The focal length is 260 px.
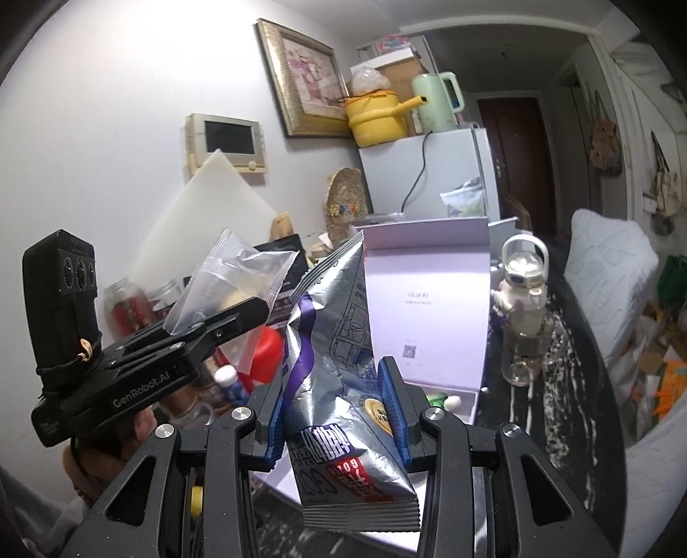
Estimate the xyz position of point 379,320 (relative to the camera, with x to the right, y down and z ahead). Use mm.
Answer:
(67, 45, 421)

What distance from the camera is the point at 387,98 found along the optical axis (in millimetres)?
777

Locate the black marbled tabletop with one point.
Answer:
(563, 386)

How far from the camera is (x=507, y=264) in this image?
16.25 inches

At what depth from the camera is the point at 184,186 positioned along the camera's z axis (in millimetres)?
462

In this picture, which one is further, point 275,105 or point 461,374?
point 275,105

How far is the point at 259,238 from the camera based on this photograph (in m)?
0.612

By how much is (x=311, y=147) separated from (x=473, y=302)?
76.8 centimetres

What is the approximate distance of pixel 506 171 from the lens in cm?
279.2

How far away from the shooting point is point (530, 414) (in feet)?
0.929

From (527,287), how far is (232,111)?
0.793 m

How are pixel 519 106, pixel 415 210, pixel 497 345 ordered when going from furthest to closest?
pixel 519 106 > pixel 415 210 > pixel 497 345

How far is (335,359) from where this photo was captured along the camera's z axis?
99 mm

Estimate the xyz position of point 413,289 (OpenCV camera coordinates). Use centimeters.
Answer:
(12.0, -0.6, 41.1)

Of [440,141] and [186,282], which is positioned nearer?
[186,282]

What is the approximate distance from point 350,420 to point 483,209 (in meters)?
0.697

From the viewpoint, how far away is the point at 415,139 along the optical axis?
2.722 ft

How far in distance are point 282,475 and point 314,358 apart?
311 millimetres

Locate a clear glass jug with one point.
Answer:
(526, 317)

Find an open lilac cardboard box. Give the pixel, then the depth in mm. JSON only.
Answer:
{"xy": [429, 300], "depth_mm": 388}
